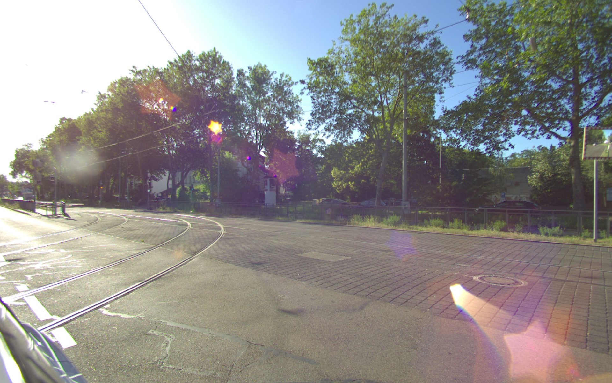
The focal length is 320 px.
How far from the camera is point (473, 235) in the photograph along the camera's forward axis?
36.5 feet

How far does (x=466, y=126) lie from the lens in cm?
2132

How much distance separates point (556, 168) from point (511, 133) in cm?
1850

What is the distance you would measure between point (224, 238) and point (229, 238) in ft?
1.13

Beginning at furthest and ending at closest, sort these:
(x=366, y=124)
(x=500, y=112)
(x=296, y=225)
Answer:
(x=366, y=124)
(x=500, y=112)
(x=296, y=225)

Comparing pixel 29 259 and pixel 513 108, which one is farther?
pixel 513 108

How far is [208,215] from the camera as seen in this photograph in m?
23.4

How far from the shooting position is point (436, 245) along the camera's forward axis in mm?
8887

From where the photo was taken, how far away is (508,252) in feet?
25.3

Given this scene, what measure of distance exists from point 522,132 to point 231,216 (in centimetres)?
2381

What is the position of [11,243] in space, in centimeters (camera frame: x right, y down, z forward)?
(-891, 157, 977)

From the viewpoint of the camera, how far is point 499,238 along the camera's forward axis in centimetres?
1048

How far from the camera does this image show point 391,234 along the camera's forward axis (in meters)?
11.6

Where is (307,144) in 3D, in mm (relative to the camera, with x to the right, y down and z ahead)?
(1129, -8555, 60577)

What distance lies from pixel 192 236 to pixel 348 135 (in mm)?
25743

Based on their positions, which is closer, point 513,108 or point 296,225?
point 296,225

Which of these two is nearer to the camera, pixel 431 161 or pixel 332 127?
pixel 332 127

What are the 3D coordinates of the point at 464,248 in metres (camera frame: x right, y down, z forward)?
(4.27, 1.48, 8.34)

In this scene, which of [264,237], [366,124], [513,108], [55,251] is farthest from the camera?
[366,124]

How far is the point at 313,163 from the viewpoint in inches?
2420

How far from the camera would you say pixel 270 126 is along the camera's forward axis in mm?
36823

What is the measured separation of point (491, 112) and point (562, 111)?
6614 millimetres

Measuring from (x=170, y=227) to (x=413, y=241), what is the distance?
34.5 feet
